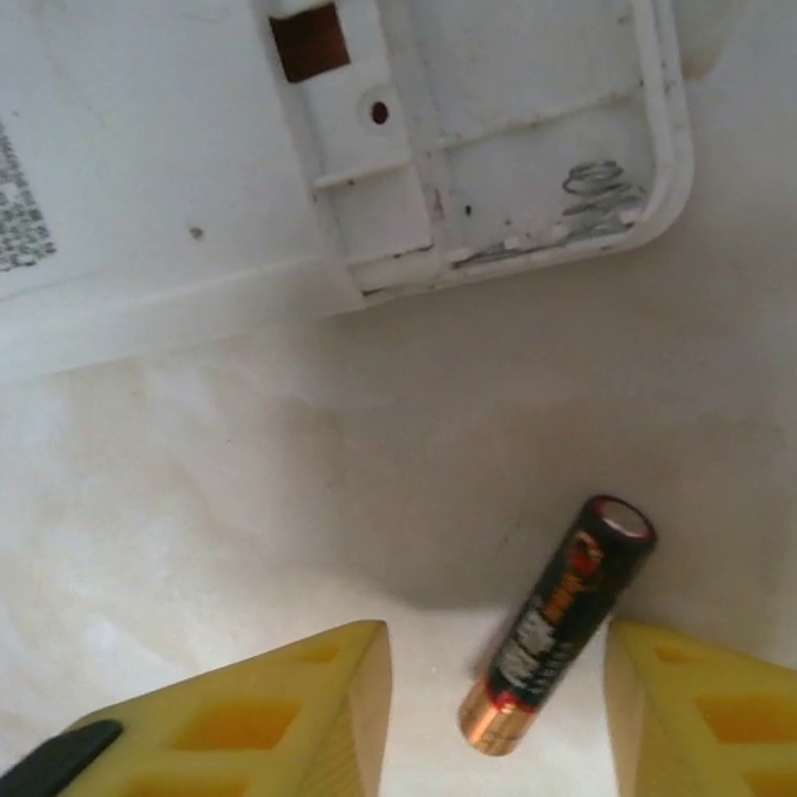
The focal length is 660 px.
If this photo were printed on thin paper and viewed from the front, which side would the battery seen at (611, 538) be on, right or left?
right

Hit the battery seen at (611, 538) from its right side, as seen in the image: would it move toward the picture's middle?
yes

